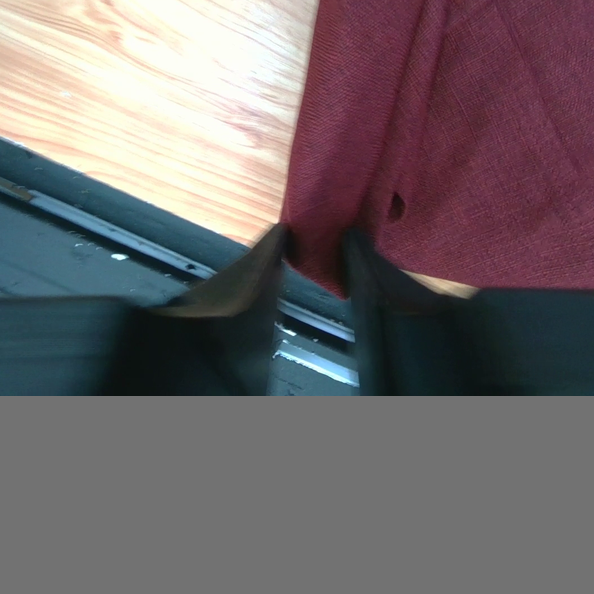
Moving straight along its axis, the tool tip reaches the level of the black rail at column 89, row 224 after 3.6 cm.
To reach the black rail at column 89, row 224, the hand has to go left.
